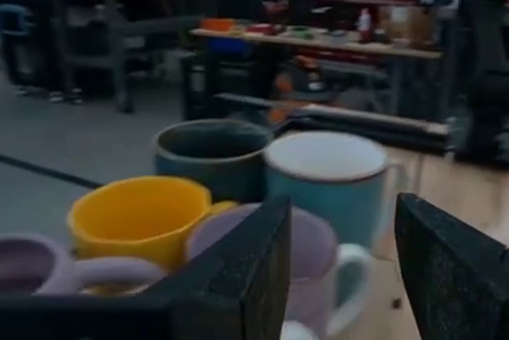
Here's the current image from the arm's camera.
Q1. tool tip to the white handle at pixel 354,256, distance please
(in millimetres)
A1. 177 millimetres.

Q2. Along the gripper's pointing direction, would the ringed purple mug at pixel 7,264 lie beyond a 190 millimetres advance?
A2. No.

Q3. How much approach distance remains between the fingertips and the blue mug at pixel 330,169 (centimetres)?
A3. 19.5 centimetres.

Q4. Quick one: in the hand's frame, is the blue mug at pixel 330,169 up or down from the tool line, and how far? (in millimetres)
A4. 72 millimetres down.

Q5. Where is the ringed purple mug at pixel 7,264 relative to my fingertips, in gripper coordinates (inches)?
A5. 6.9 inches left, then 3.4 inches down, then 3.9 inches forward.

